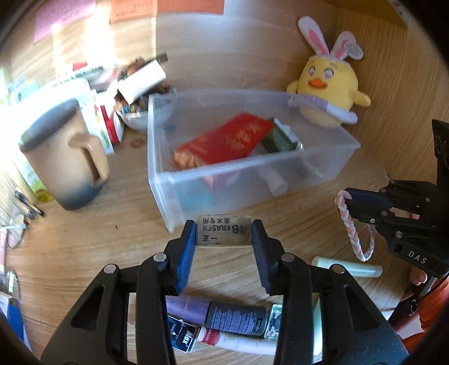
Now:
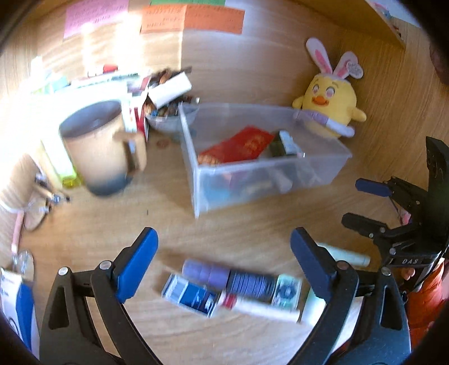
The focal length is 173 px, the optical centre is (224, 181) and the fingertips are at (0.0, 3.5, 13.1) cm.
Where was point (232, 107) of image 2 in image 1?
[217, 95]
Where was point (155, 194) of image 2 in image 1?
[126, 204]
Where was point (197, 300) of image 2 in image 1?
[174, 333]
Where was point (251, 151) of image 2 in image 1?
[243, 143]
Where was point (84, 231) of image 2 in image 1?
[57, 248]
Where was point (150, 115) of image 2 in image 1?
[121, 112]
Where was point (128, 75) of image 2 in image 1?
[92, 70]
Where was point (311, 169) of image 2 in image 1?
[310, 164]
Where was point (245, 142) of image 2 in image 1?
[236, 133]
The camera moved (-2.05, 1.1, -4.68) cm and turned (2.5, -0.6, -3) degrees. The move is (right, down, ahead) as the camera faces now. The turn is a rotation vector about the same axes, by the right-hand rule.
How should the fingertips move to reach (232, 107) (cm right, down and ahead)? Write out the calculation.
In image 1: (217, 95)
Lens distortion: small
Corrected for the turn = (217, 95) rotated by (-2.5, 0.6, 3) degrees = (223, 104)
Shift in x = 223 − 232 = -9 px, too small to triangulate
Depth by eye ≈ 28.2 cm
Right of the camera ≈ 1.5 cm
Down from the camera ≈ -13.0 cm
Offset = (right, down, depth) − fingertips = (1.5, -13.0, 28.2) − (0.0, 3.5, 13.1) = (1.5, -16.5, 15.1) cm
Is that point where the fingertips would close? no
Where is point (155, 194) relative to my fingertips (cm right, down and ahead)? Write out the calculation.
In image 1: (126, 204)
Lens distortion: too large to triangulate
Depth by eye ≈ 22.6 cm
Right of the camera ≈ -9.5 cm
Down from the camera ≈ 1.8 cm
Offset = (right, down, depth) − fingertips = (-9.5, 1.8, 22.6) − (0.0, 3.5, 13.1) = (-9.5, -1.7, 9.5) cm
Is that point where the fingertips would close? no
